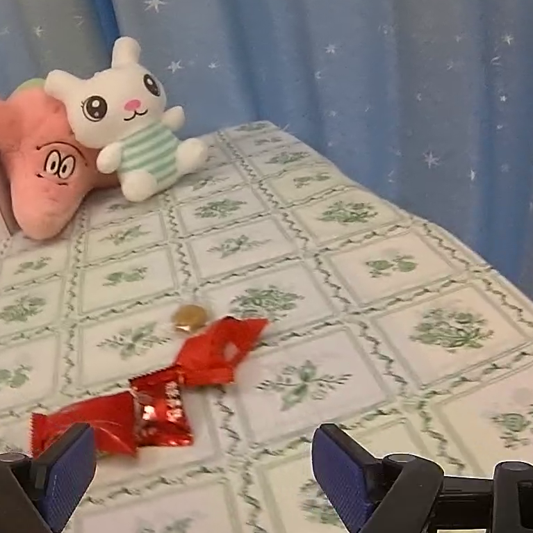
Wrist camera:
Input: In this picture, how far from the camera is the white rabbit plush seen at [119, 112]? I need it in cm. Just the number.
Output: 54
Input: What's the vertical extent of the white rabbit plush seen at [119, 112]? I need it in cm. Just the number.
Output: 15
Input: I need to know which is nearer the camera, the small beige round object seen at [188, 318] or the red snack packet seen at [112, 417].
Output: red snack packet
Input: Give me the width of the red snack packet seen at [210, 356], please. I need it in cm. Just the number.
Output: 3
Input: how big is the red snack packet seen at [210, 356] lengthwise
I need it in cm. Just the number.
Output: 5
